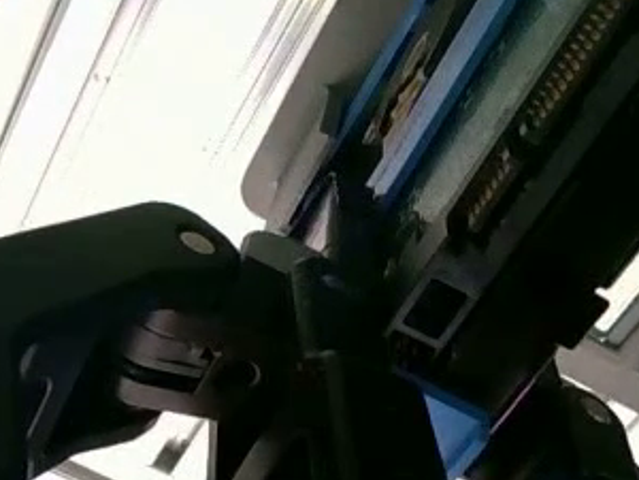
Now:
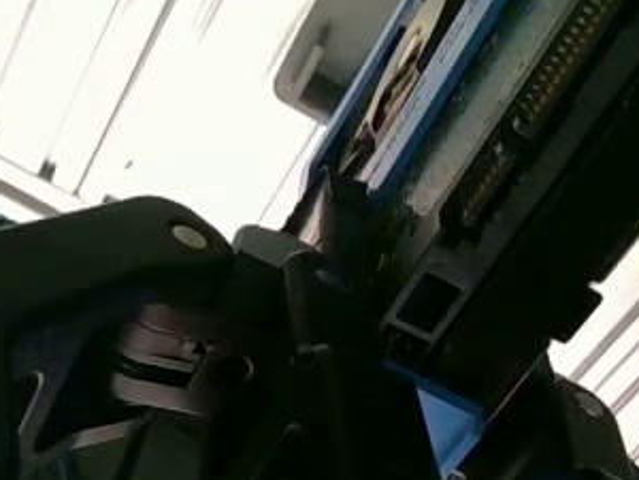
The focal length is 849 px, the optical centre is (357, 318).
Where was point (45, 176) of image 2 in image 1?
out of view
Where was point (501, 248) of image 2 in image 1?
moved
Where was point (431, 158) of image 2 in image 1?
moved
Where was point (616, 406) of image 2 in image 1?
out of view
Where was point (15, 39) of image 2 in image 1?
out of view
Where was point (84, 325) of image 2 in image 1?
on the gripper
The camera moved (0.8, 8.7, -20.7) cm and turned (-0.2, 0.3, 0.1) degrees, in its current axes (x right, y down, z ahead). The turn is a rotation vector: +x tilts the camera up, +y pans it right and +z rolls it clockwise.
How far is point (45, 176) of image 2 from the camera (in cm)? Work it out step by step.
In image 1: out of view, so can't triangulate
Depth by eye ~ 51.0 cm
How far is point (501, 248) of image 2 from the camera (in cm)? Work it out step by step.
In image 1: it moved, so can't triangulate
Depth by eye ~ 11.0 cm
